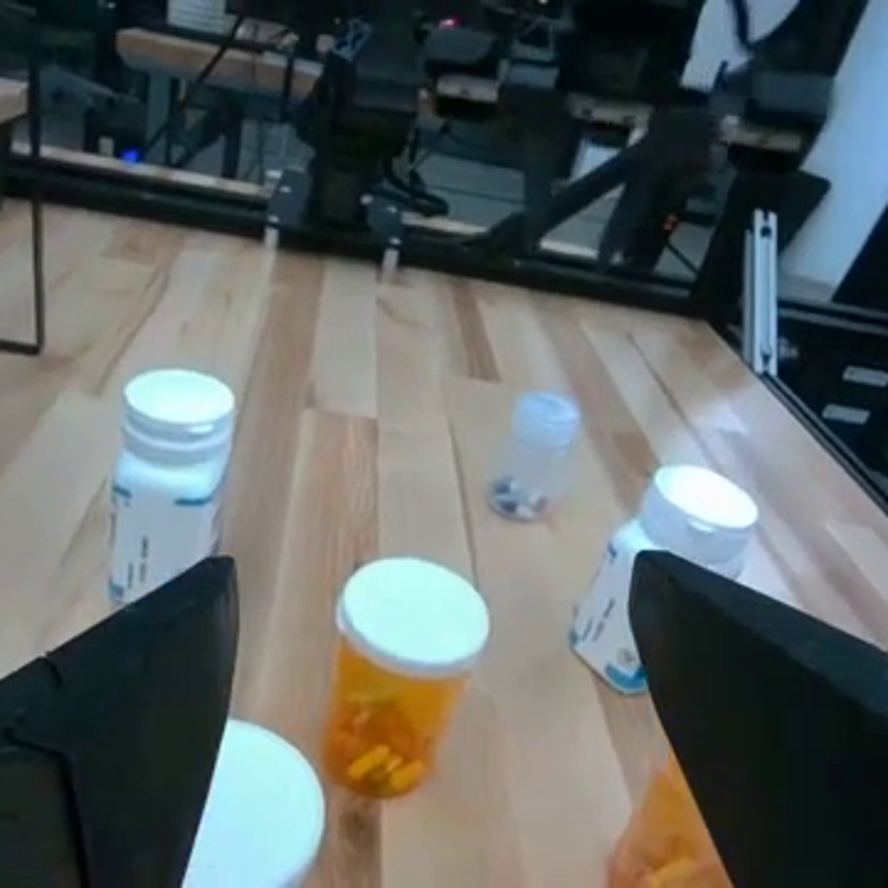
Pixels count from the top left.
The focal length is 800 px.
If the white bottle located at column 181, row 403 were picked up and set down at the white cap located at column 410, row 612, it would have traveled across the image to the right.
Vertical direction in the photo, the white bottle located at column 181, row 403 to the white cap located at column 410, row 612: down.
